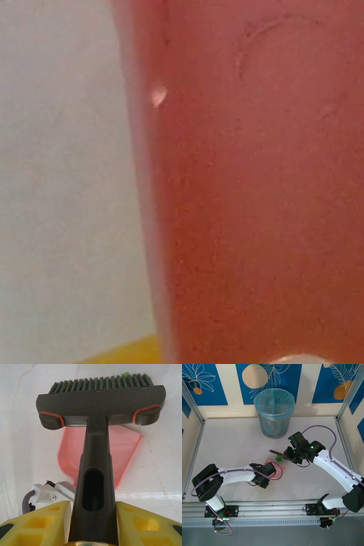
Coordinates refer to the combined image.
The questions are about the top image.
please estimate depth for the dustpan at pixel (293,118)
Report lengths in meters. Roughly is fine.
0.06 m
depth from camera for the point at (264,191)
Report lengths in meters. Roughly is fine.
0.07 m
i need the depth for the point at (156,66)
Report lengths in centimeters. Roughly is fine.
6 cm
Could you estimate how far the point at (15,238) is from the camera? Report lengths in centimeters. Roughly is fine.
10 cm
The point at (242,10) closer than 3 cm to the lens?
No
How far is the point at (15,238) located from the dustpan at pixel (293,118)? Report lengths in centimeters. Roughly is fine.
5 cm
